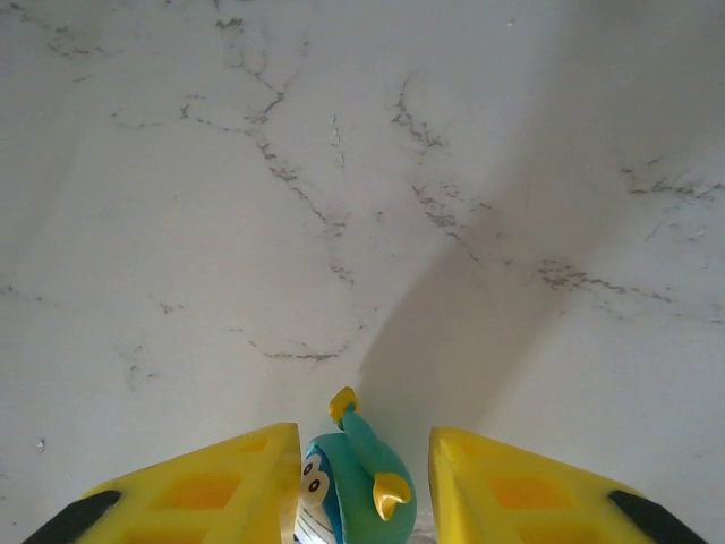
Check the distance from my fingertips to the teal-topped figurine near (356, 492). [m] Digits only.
0.016
